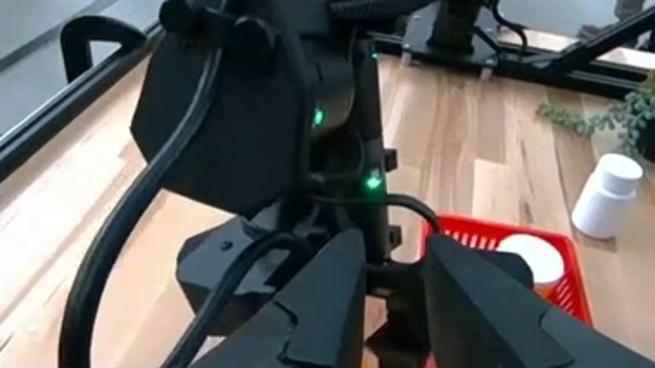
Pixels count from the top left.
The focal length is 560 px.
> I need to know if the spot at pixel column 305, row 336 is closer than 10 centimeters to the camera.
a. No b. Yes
b
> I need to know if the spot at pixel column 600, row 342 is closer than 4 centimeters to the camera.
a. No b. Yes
a
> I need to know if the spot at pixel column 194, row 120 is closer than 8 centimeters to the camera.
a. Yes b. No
b
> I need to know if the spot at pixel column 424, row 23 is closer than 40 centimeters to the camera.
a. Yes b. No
b
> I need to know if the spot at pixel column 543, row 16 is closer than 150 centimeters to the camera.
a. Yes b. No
b
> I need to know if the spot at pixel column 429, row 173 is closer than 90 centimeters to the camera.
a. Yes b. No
a
